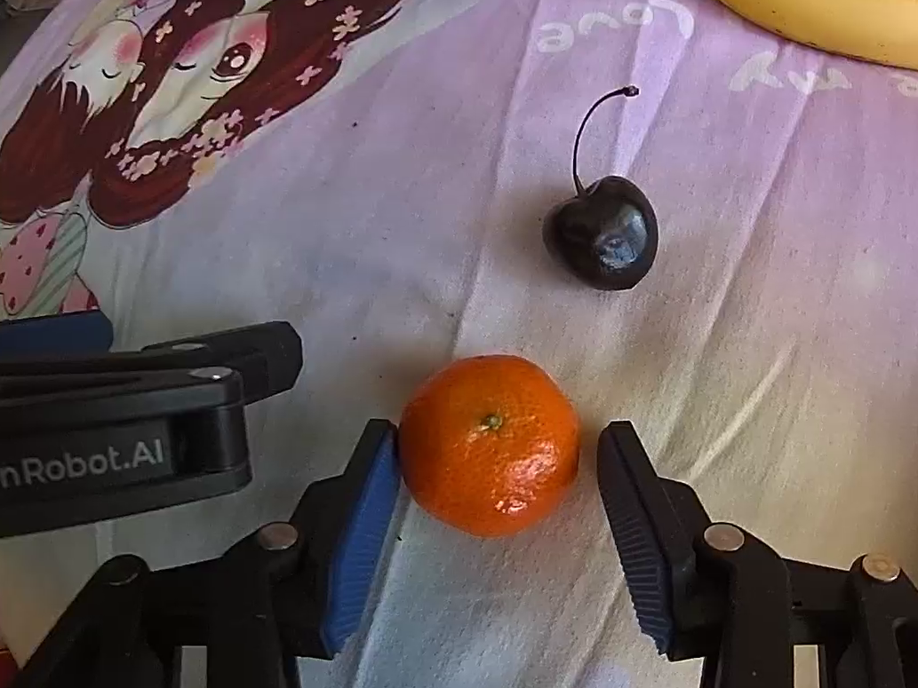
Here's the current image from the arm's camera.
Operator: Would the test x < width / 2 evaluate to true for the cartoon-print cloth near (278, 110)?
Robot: yes
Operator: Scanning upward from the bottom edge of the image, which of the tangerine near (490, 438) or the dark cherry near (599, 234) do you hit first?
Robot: the tangerine
